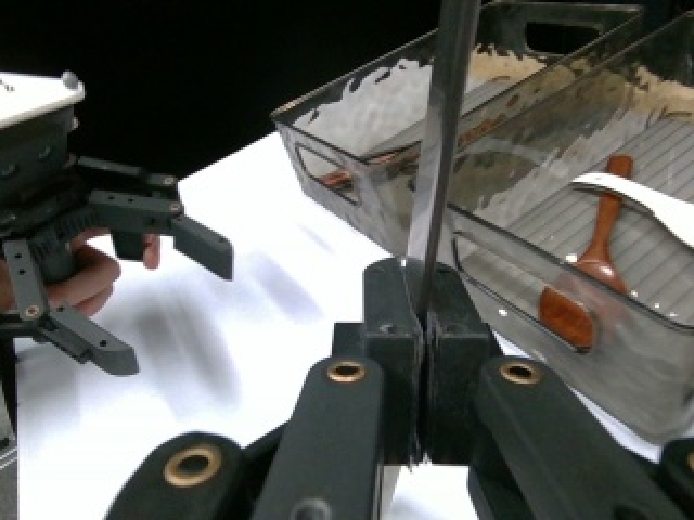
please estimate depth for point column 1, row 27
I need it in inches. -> 24.8 in from the camera.
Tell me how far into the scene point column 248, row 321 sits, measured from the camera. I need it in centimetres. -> About 32.0 cm from the camera.
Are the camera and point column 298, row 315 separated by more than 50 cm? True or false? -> false
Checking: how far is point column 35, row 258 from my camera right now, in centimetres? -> It's roughly 23.3 cm from the lens.
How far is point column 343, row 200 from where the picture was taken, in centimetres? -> Roughly 34.3 cm.
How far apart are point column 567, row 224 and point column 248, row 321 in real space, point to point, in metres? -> It's about 0.219 m.
